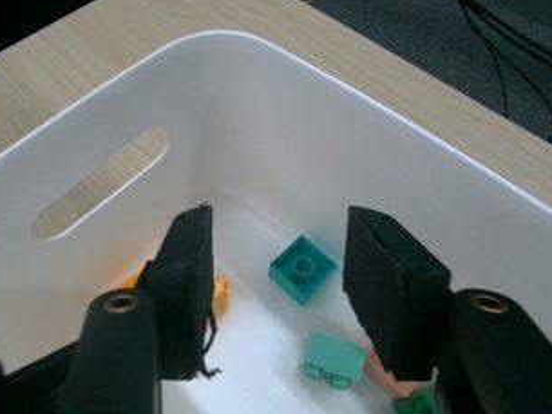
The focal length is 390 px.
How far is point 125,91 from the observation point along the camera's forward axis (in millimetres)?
170

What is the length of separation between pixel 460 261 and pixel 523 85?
4.605 ft

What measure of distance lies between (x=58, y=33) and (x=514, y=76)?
1405mm

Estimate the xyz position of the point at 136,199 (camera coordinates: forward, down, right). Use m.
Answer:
(0.223, -0.004, -0.081)

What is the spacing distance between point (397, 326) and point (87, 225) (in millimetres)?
177

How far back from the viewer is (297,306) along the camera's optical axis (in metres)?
0.26

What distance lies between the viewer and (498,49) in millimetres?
1407

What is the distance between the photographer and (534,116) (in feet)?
4.17

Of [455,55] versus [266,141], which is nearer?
[266,141]

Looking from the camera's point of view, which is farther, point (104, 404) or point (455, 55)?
point (455, 55)

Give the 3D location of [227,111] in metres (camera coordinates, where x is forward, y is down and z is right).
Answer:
(0.218, -0.053, -0.028)

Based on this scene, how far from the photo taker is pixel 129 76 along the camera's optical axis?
167 millimetres

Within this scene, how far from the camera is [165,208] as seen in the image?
0.830 ft

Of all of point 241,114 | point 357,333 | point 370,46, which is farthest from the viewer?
point 370,46

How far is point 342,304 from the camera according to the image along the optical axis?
0.27 metres

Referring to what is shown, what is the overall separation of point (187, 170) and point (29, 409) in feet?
0.64

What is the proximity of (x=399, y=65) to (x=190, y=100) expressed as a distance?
0.25 meters

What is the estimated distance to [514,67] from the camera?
1368 mm

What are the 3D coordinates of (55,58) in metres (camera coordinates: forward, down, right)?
(0.378, -0.149, -0.222)

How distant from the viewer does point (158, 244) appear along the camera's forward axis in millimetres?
272

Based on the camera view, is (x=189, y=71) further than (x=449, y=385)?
Yes

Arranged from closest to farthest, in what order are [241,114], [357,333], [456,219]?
[456,219], [241,114], [357,333]

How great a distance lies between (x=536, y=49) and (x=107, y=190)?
5.211ft
